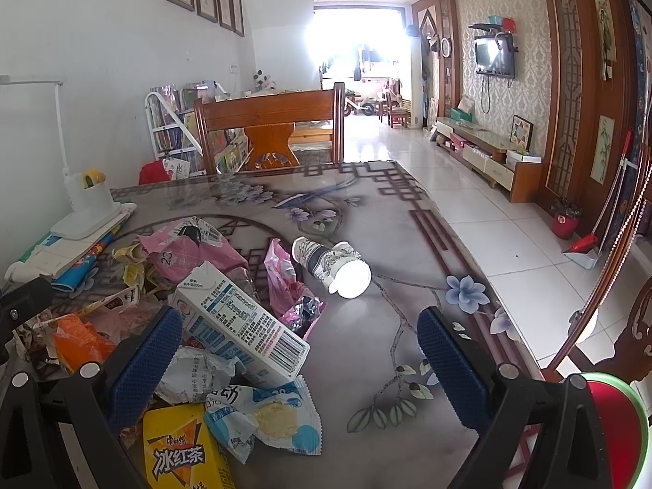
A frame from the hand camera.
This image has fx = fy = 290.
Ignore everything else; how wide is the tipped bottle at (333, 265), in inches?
3.4 inches.
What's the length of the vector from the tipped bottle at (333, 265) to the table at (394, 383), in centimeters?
13.6 centimeters.
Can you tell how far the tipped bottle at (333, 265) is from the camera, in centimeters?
30.0 centimeters.
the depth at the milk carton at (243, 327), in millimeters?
203 millimeters.
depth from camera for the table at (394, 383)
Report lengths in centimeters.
21.9 centimeters.
